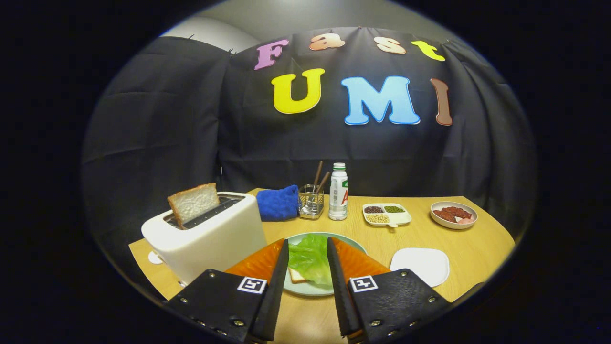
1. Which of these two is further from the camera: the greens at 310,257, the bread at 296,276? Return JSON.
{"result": "greens"}
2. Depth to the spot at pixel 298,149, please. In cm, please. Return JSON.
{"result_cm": 78.4}
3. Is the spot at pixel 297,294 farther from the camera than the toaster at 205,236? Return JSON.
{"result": true}
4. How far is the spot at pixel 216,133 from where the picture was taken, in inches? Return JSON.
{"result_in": 36.9}
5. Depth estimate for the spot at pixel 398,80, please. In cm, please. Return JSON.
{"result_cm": 52.9}
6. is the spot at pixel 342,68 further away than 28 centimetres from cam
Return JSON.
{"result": true}
